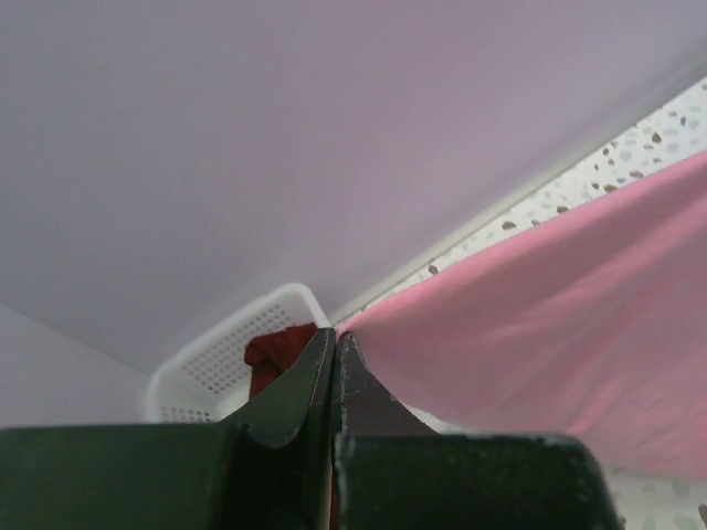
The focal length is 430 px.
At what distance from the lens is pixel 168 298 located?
521 millimetres

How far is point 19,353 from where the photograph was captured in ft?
1.401

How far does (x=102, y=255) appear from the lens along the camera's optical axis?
44.3 centimetres

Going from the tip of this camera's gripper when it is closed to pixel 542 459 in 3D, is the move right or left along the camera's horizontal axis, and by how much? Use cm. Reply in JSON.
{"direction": "right", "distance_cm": 2.2}

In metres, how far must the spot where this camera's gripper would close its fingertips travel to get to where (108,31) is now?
0.325

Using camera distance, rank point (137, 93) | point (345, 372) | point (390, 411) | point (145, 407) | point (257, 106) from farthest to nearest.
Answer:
point (145, 407) > point (257, 106) > point (137, 93) > point (345, 372) > point (390, 411)

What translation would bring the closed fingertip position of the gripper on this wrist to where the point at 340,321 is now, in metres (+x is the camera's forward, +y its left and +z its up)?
(0.511, 0.022, -0.057)

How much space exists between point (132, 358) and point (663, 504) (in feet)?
2.011

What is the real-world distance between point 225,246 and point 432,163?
0.281 m

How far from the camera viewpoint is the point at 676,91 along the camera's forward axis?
2.146ft

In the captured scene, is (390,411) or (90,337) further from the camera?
(90,337)

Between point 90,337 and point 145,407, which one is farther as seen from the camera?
point 145,407

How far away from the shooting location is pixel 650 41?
0.588 metres

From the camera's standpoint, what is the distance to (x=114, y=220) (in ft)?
1.390

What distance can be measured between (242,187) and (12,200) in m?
0.201

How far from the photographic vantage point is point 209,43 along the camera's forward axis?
0.357 meters

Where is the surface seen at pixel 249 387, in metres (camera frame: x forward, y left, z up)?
(0.634, 0.165, -0.175)

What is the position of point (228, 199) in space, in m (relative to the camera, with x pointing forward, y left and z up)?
(0.464, 0.143, 0.075)

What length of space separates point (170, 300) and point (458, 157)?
0.413 metres

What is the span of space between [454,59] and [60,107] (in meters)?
0.381

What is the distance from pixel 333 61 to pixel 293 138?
0.282ft

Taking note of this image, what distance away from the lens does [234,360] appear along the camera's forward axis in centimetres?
61.5

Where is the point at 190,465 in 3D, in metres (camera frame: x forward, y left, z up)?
(0.032, 0.013, -0.015)

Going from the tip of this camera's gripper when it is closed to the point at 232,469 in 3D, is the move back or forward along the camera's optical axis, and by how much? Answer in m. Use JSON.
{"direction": "back", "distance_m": 0.111}

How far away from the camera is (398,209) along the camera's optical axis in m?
0.591

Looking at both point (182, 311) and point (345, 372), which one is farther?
point (182, 311)

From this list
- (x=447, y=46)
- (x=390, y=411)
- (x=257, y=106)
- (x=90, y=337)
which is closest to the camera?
(x=390, y=411)
